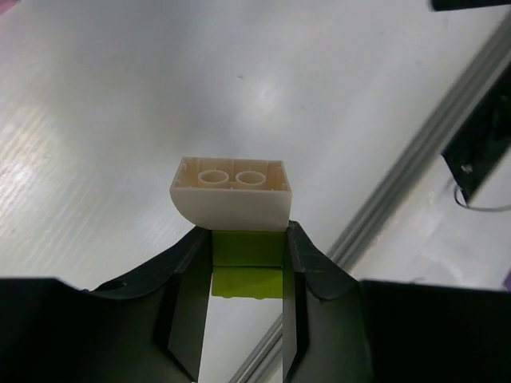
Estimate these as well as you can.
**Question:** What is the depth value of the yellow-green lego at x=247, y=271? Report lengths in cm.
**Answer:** I'd say 14.1cm.

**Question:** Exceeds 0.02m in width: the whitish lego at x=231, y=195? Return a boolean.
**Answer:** True

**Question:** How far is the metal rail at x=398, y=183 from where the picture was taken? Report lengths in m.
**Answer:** Approximately 0.355m.

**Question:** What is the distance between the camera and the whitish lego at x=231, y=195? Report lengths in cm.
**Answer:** 12.3cm from the camera.

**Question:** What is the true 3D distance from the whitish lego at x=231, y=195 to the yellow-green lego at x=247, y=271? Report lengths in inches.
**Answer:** About 1.5in, straight-line.

